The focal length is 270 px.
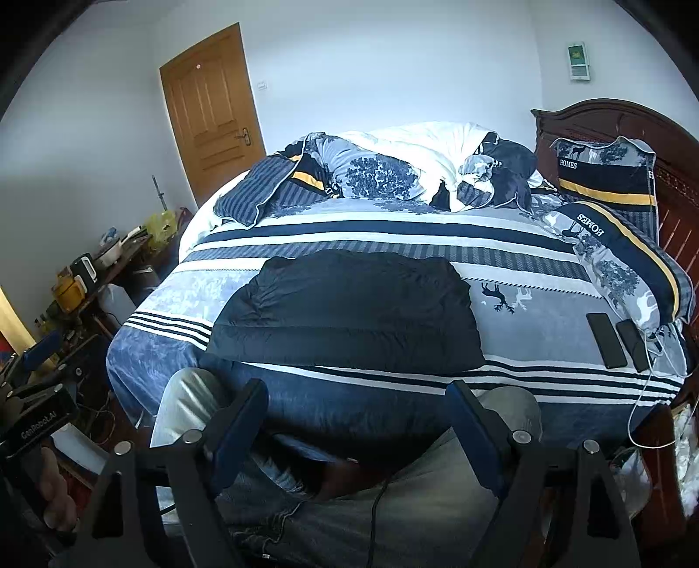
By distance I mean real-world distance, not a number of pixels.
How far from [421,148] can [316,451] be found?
3.854 ft

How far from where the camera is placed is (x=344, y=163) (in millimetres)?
1100

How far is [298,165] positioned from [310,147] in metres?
0.119

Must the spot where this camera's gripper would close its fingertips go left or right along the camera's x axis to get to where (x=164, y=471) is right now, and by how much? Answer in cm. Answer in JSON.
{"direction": "left", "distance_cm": 6.3}

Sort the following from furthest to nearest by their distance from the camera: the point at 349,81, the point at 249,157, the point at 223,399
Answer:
the point at 249,157, the point at 349,81, the point at 223,399

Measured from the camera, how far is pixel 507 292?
0.583 m

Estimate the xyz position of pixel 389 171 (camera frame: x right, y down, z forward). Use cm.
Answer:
(14.9, -58.6, 103.2)

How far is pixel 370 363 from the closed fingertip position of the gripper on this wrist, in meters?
0.328

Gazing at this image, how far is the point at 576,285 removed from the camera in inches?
22.16

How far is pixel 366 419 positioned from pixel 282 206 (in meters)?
1.068

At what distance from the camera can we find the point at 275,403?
0.493 m

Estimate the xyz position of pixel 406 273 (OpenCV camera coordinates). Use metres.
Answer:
(0.111, -0.075, 0.559)

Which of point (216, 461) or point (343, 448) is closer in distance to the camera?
point (216, 461)

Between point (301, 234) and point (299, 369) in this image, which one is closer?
point (299, 369)

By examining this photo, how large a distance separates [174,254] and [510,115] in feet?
9.221

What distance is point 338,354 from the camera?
1.503ft

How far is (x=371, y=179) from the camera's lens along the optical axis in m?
1.072

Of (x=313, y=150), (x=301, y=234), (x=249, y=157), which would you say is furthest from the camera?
(x=249, y=157)

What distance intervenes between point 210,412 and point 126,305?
147.1 centimetres

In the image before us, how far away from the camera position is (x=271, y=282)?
602mm

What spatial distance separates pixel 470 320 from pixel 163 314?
0.852 m

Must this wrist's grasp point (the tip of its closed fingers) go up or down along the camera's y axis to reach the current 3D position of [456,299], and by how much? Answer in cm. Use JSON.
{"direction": "up", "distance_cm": 5.5}

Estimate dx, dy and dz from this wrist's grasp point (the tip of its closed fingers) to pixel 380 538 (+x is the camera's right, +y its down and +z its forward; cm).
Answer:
(2.4, 18.1, 5.6)

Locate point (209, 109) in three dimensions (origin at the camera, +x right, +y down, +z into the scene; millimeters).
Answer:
(-1339, -1840, 1702)

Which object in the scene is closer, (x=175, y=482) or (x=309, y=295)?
(x=175, y=482)

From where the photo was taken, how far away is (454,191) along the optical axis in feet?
3.139

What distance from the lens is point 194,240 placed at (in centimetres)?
118.0
